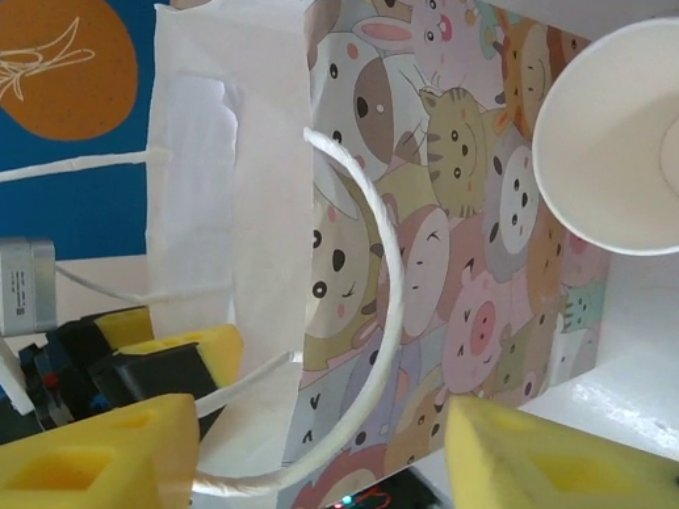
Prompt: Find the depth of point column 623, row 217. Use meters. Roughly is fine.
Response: approximately 0.24 m

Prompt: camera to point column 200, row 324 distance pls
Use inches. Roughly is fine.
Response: approximately 11 in

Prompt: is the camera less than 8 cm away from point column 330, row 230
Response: no

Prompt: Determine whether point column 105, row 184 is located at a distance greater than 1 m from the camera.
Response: no

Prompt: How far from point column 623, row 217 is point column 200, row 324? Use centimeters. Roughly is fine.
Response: approximately 21 cm

